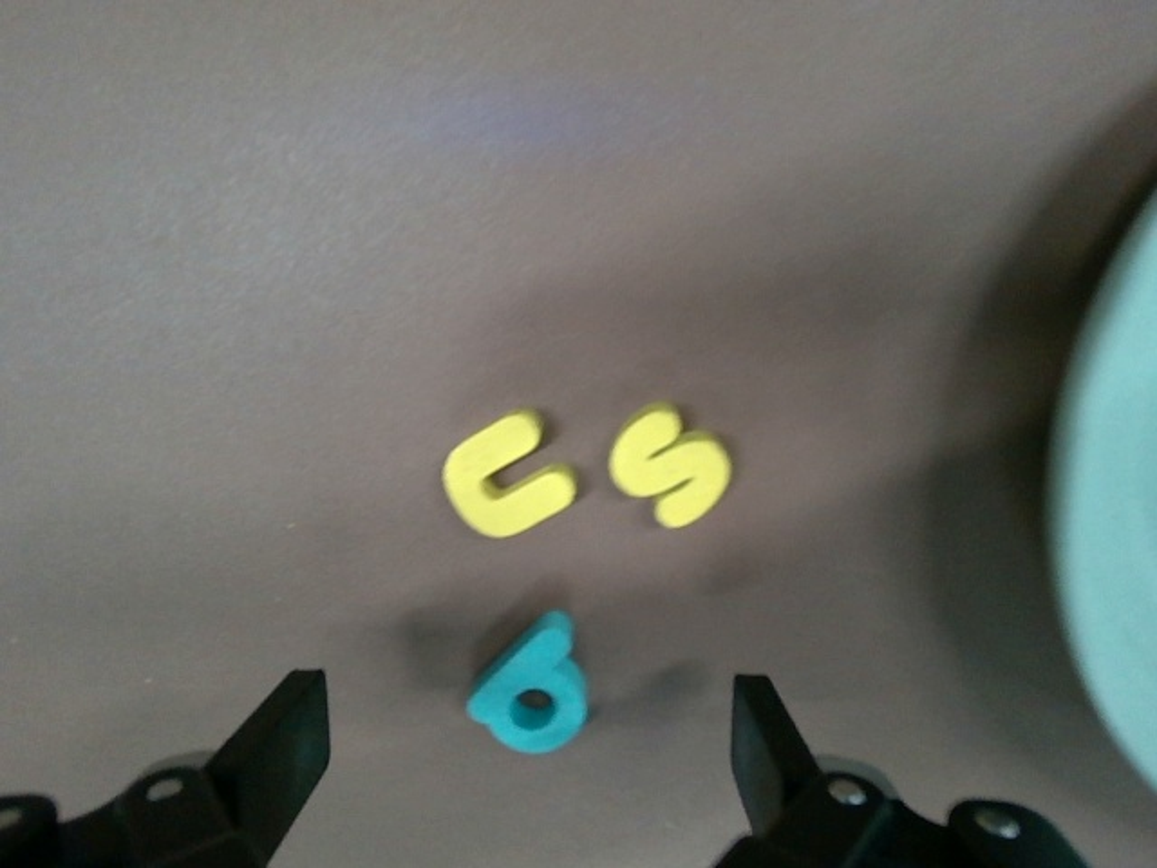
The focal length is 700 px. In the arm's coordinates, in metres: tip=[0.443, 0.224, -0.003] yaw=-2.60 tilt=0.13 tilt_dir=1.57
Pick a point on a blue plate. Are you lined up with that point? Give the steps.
Blue plate: at (1103, 505)
Spot straight below the gripper: (536, 691)
Offset right in the picture ≈ 0.106 m
Offset up in the picture ≈ 0.054 m
Picture right, in the arm's axes = (cos(yaw), sin(yaw)) = (cos(-2.60), sin(-2.60)) = (-0.857, -0.516)
Picture up, in the arm's axes = (-sin(yaw), cos(yaw)) = (0.516, -0.857)
Move = offset right × picture right + offset up × picture up = 0.106 × (-0.857, -0.516) + 0.054 × (0.516, -0.857) = (-0.063, -0.101) m
Goal = tip + move = (0.443, 0.224) + (-0.063, -0.101) = (0.380, 0.123) m
Length of the move = √((-0.063)² + (-0.101)²) = 0.119 m
Lined up (within 0.02 m)? 0.119 ≥ 0.02, so no
